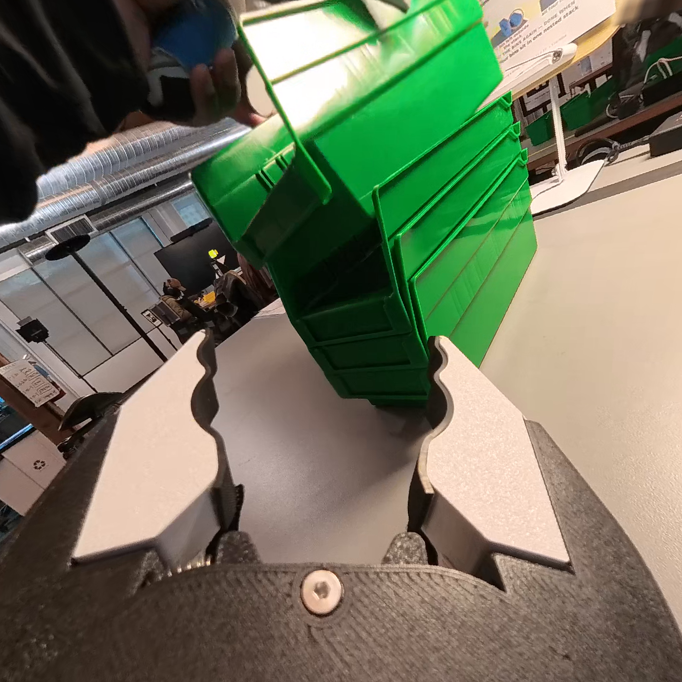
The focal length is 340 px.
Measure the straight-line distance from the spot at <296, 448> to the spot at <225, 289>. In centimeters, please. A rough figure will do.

340 cm

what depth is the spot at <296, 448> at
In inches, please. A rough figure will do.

12 in

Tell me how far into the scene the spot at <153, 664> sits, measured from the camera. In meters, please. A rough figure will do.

0.04 m

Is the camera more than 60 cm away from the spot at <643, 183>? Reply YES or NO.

NO

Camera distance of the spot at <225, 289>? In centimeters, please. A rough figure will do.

343 cm

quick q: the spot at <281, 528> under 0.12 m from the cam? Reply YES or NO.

NO

